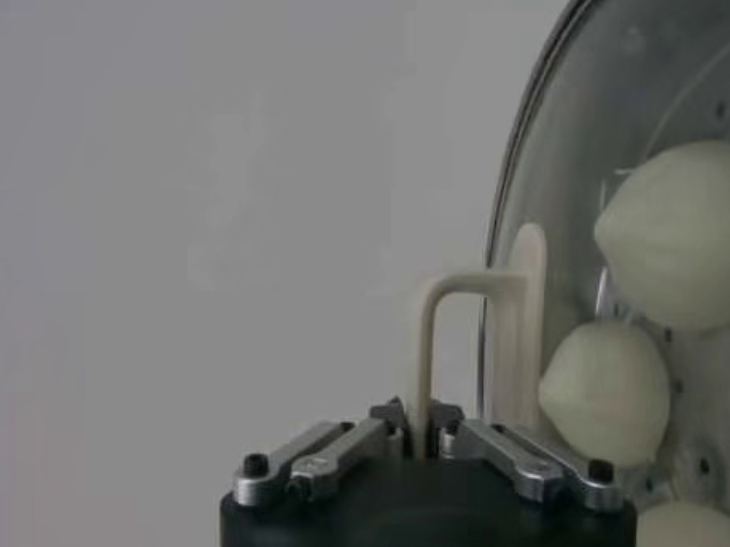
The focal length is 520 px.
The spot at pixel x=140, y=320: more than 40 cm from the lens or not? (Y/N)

Y

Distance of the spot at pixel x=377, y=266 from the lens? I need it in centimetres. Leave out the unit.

48.4

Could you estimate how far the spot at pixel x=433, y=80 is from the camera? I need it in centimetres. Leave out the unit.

44.6

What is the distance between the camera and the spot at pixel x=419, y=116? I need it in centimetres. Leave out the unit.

45.1

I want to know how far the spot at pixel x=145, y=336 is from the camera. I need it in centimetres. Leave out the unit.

48.6

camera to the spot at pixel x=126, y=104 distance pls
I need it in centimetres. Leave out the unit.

44.2

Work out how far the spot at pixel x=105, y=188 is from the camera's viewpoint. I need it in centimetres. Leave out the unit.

45.8

